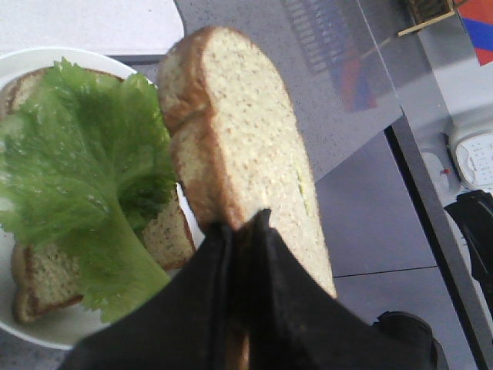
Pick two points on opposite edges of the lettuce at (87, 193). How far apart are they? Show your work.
True size ≈ 14.3 cm
Edges: (87, 70), (87, 307)
Size in pixels = 307 − 70 = 237 px
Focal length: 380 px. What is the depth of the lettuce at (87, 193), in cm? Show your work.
Distance = focal length × true size ÷ size in pixels = 380 × 14.3 ÷ 237 = 22.9 cm
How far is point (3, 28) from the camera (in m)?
0.238
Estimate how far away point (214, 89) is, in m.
0.119
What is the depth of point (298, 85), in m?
0.540
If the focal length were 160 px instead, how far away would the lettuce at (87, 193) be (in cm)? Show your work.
Distance = focal length × true size ÷ size in pixels = 160 × 14.3 ÷ 237 = 9.7 cm
